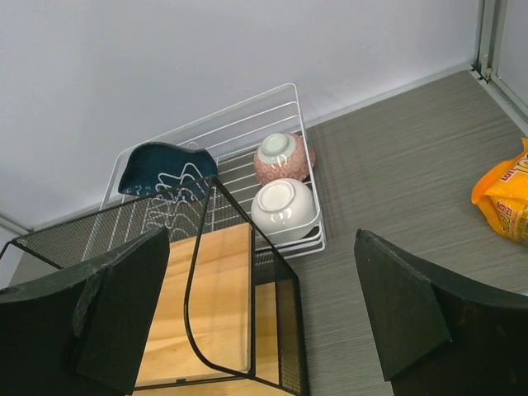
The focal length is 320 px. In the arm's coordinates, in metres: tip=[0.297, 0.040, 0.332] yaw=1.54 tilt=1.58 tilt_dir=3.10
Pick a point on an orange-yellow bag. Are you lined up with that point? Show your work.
Orange-yellow bag: at (499, 194)
Where the gripper would land, going straight down: (377, 375)
Gap right in the picture ≈ 0.182 m
Gap up in the picture ≈ 0.157 m
Picture right, in the arm's axes = (cos(yaw), sin(yaw)) = (cos(1.54), sin(1.54)) = (0.031, 1.000)
Picture up, in the arm's axes = (-sin(yaw), cos(yaw)) = (-1.000, 0.031)
Move = gap right × picture right + gap up × picture up = 0.182 × (0.031, 1.000) + 0.157 × (-1.000, 0.031) = (-0.151, 0.187) m
Target = tip + move = (0.297, 0.040) + (-0.151, 0.187) = (0.146, 0.227) m
Length of the move = √((-0.151)² + 0.187²) = 0.240 m
Lined up (within 0.02 m)? 0.240 ≥ 0.02, so no
